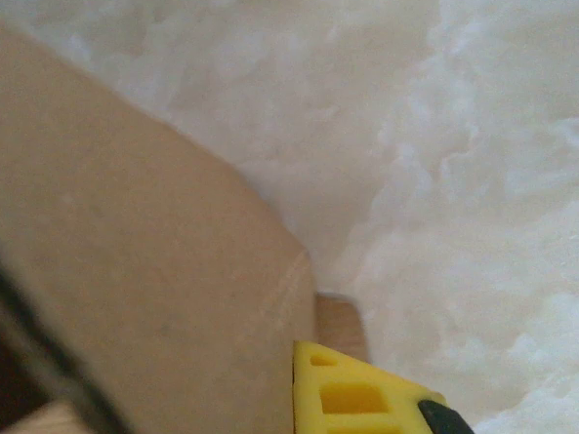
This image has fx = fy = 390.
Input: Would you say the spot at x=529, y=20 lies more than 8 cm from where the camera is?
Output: Yes
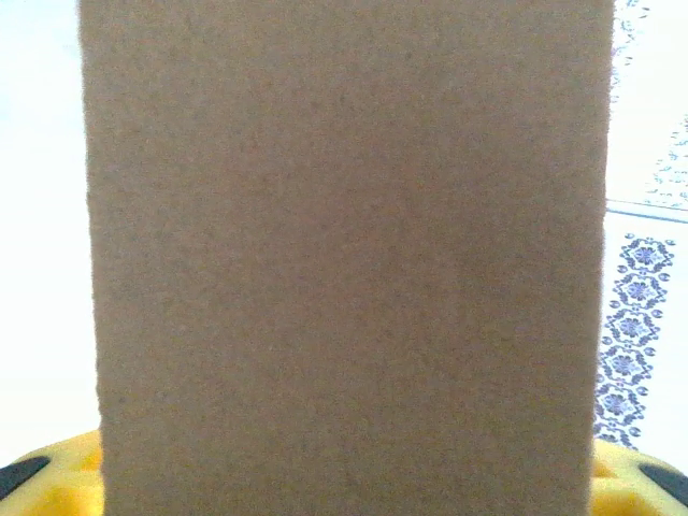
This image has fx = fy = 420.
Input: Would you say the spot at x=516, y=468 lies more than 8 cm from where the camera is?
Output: No
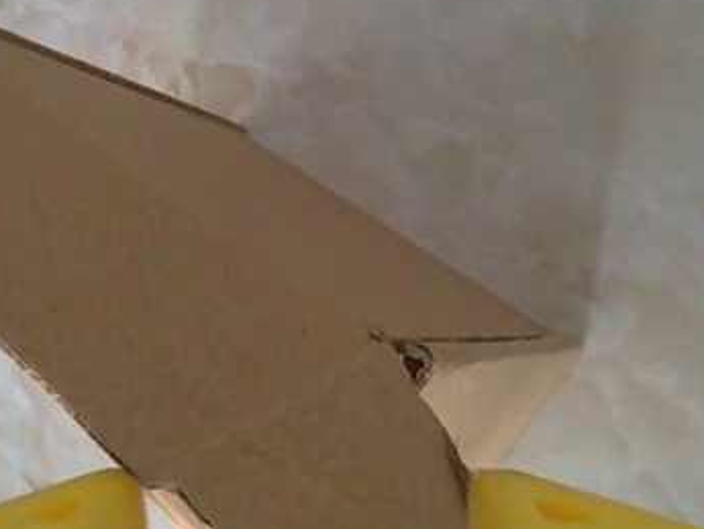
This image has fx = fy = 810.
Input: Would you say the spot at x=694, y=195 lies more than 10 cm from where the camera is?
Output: Yes
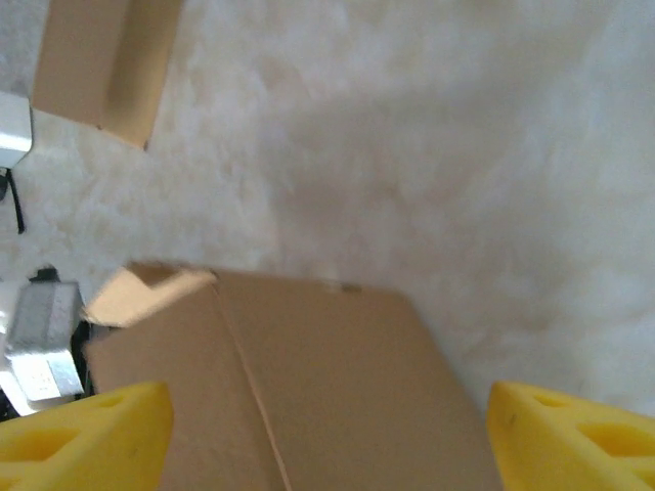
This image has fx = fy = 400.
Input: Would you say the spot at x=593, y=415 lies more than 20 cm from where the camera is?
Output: No
